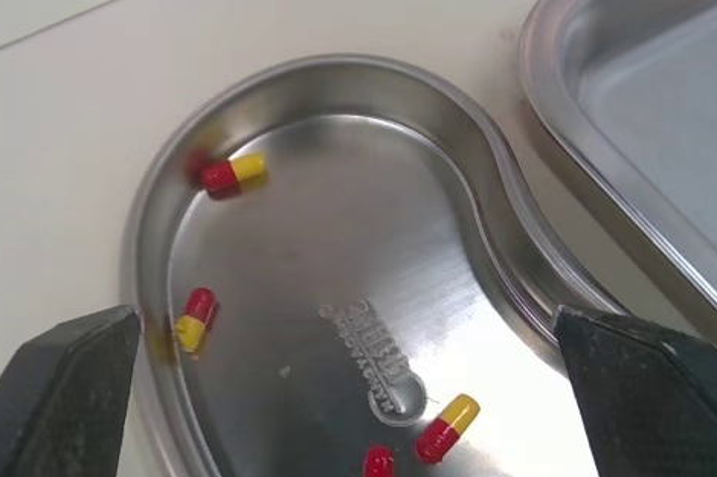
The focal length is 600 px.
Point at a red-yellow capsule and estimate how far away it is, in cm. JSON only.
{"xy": [192, 325], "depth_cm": 16.9}
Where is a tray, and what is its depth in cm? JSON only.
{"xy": [392, 221], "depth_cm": 18.7}
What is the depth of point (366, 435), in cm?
15.9
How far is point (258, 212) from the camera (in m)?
0.193
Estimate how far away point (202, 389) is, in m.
0.165
